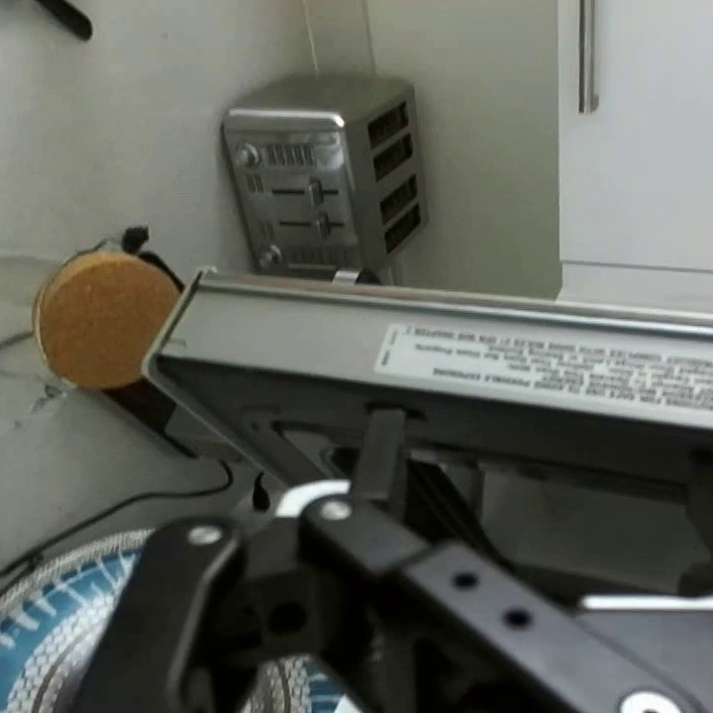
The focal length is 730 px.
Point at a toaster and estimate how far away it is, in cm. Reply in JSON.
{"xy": [319, 168], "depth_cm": 96.5}
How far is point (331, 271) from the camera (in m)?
1.038
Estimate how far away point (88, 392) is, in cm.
83.7
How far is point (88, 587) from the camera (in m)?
0.820
